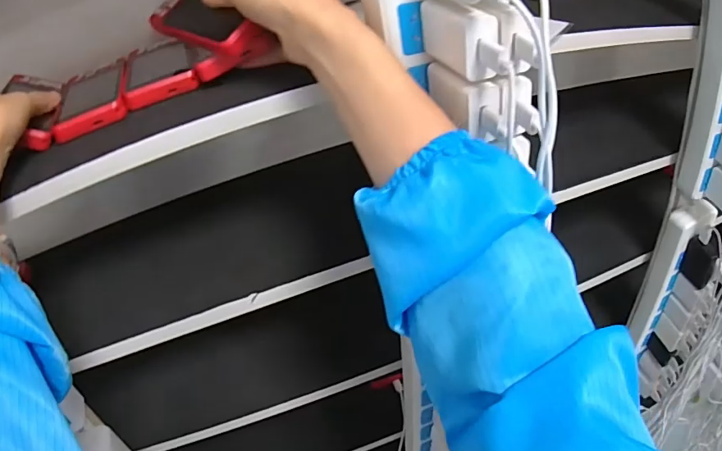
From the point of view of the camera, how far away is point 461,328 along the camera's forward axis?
0.252 meters

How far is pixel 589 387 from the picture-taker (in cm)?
20.6

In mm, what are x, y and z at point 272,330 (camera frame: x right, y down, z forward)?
(-102, 120, 564)

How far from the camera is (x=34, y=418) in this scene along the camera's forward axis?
20.9 cm

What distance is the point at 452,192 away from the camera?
0.236 metres

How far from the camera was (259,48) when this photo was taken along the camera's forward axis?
34.7 centimetres

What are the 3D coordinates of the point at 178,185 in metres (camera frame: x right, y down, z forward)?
(-0.206, -0.049, 0.550)

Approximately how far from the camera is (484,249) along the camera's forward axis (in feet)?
0.773

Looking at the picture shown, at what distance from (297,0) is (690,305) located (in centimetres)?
63.6

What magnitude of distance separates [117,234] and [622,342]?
487mm

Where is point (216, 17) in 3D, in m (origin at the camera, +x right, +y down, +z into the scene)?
(-0.109, -0.171, 0.369)

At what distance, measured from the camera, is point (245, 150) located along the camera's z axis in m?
0.553

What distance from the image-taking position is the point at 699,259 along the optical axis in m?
0.562

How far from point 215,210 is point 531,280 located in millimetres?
374

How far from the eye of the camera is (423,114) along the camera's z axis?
0.865 ft
